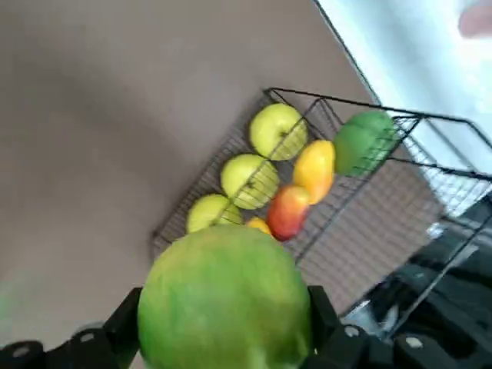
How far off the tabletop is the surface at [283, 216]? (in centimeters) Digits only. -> 21.0
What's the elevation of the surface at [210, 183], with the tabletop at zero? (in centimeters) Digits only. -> 0.0
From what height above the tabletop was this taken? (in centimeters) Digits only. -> 64.9
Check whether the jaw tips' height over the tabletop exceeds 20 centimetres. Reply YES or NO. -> YES
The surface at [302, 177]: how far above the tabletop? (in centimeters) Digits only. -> 20.2
